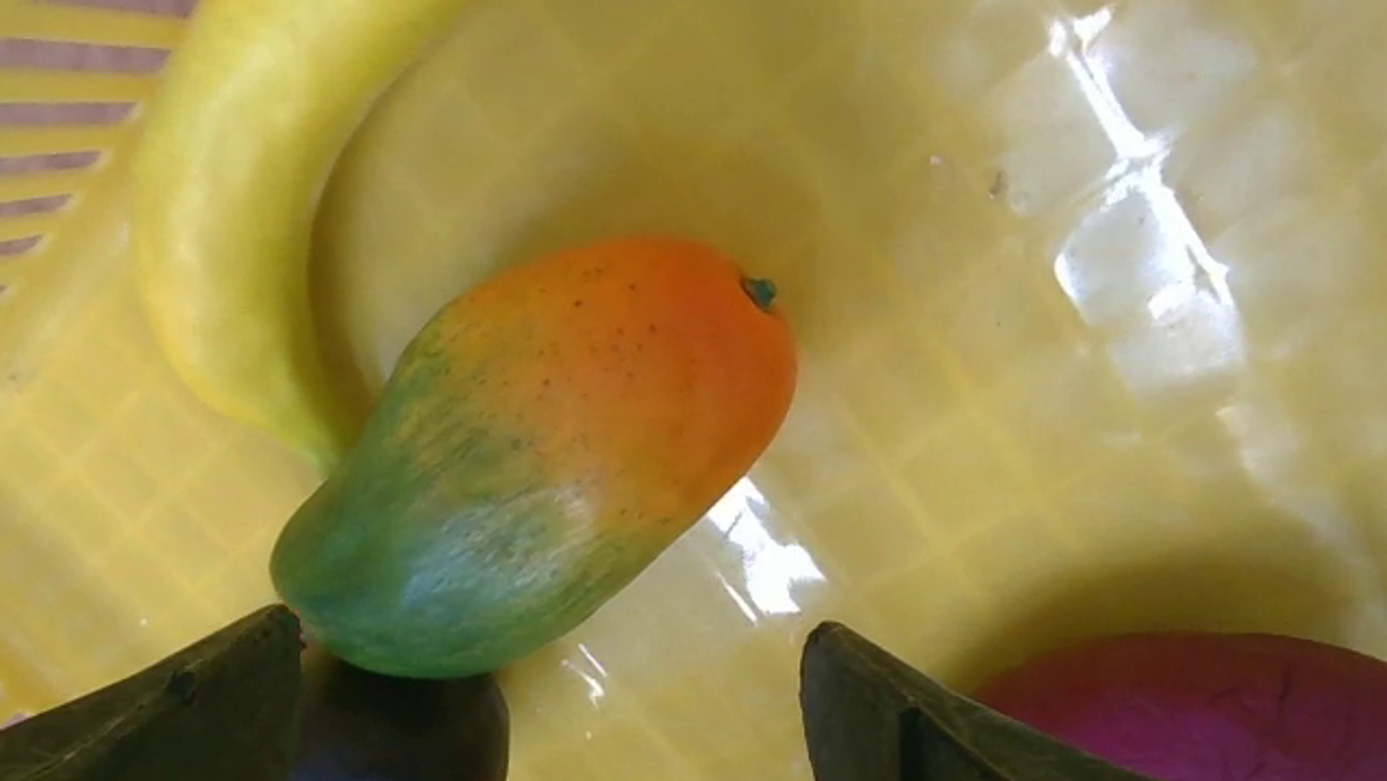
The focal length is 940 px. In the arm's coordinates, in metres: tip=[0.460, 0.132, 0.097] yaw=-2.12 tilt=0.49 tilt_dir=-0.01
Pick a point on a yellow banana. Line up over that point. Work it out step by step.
Yellow banana: pixel (285, 66)
Where the gripper would land: (586, 565)
Error right in the picture: about -0.055 m
Error up in the picture: about 0.082 m
Picture right, in the arm's axes = (cos(yaw), sin(yaw)) = (cos(-2.12), sin(-2.12)) = (-0.522, -0.853)
Picture up, in the arm's axes = (-sin(yaw), cos(yaw)) = (0.853, -0.522)
Move = error right * picture right + error up * picture up = -0.055 * (-0.522, -0.853) + 0.082 * (0.853, -0.522) = (0.099, 0.004) m
Target = tip + move = (0.460, 0.132) + (0.099, 0.004) = (0.559, 0.136) m
Length of the move = sqrt(0.099^2 + 0.004^2) = 0.099 m
Lined up already (within 0.02 m)? 0.099 >= 0.02, so no
